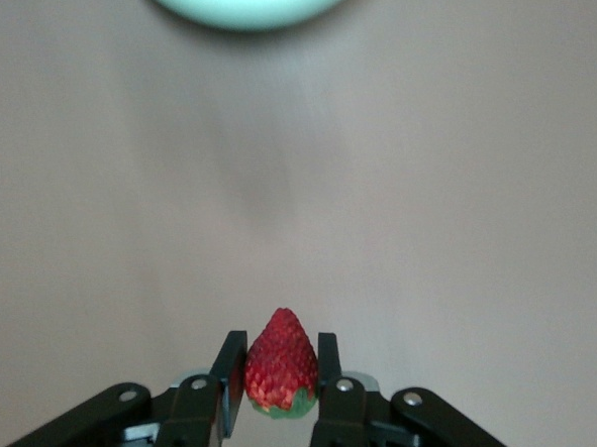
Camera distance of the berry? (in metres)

0.134

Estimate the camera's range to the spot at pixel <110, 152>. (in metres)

0.275

